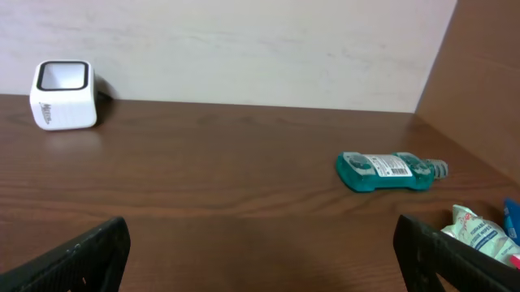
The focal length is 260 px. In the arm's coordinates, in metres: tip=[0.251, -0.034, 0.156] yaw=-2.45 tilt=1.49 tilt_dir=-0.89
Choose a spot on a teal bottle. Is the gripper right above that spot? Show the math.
Teal bottle: at (388, 171)
Spot straight below the gripper: below the picture
Gap right in the picture ≈ 0.208 m
Gap up in the picture ≈ 0.261 m
Picture right, in the arm's axes = (cos(yaw), sin(yaw)) = (cos(-2.45), sin(-2.45)) = (-0.770, -0.638)
Picture up, in the arm's axes = (-sin(yaw), cos(yaw)) = (0.638, -0.770)
Move = gap right × picture right + gap up × picture up = 0.208 × (-0.770, -0.638) + 0.261 × (0.638, -0.770) = (0.006, -0.334) m
Target = tip + move = (0.251, -0.034) + (0.006, -0.334) = (0.257, -0.368) m
Length of the move = √(0.006² + (-0.334)²) = 0.334 m
Lined up (within 0.02 m)? 0.334 ≥ 0.02, so no
